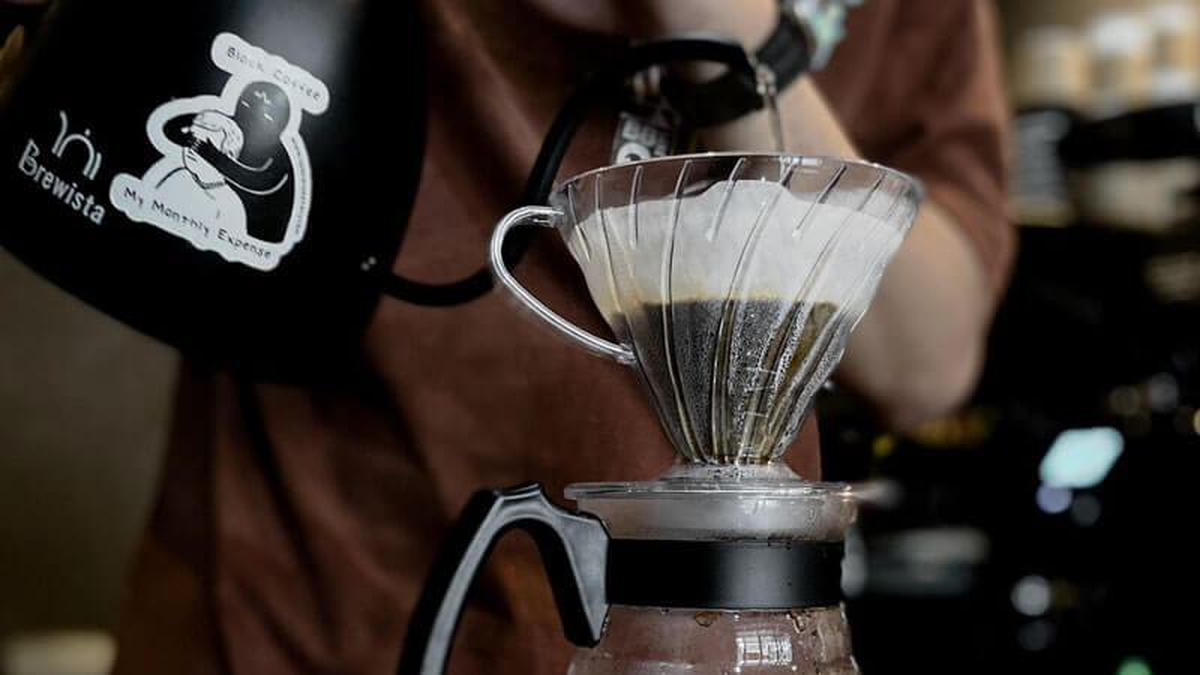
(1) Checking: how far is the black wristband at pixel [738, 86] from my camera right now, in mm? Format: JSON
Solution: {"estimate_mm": 665}
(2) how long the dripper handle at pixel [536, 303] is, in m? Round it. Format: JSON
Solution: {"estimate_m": 0.06}
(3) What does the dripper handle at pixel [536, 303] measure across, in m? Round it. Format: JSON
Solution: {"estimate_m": 0.03}
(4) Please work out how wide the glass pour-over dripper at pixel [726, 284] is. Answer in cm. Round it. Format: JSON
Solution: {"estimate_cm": 11}
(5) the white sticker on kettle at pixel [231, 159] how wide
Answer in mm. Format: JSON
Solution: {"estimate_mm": 59}
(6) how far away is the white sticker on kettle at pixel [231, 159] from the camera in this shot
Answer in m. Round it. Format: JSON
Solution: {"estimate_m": 0.62}
